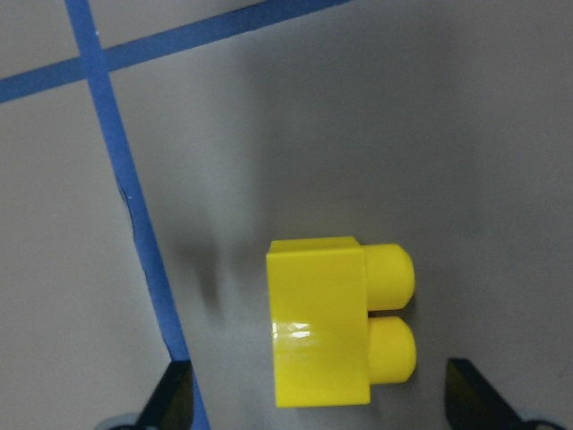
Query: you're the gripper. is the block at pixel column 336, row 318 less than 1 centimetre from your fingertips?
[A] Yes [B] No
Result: [B]
